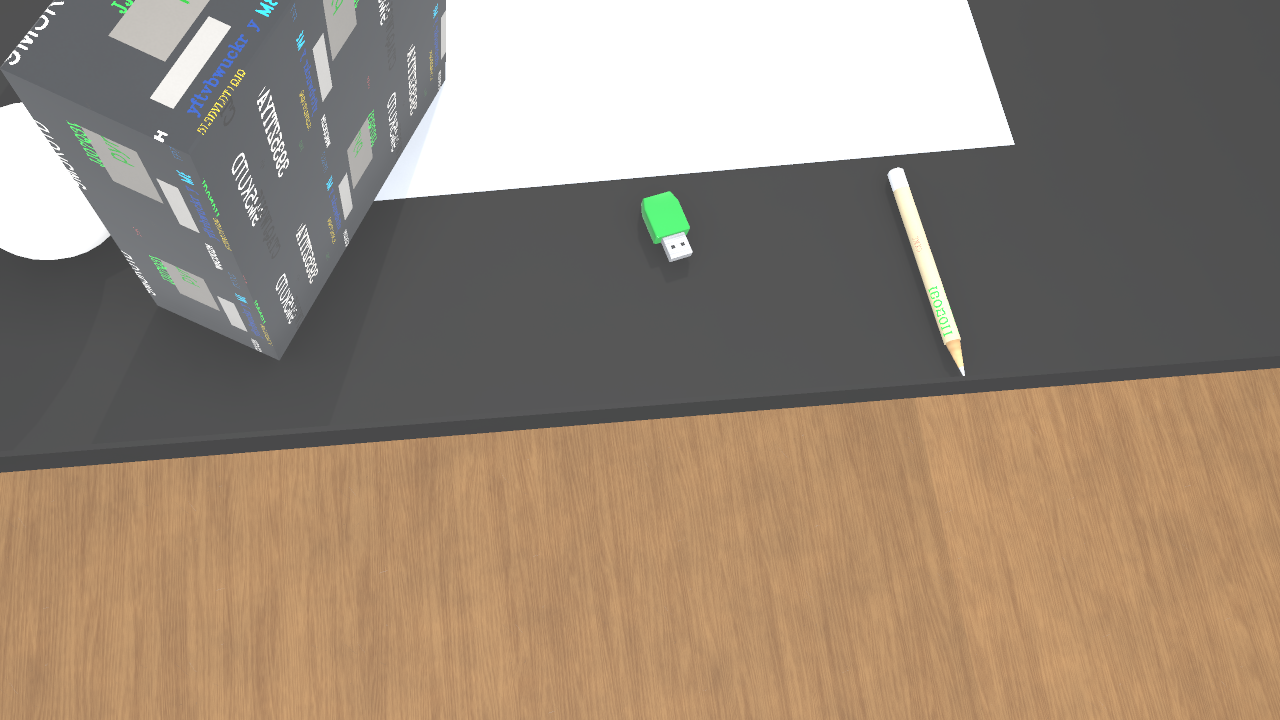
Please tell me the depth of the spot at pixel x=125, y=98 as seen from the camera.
around 31.1 centimeters

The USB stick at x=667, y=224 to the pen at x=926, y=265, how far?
around 13.7 centimeters

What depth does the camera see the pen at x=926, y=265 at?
around 54.9 centimeters

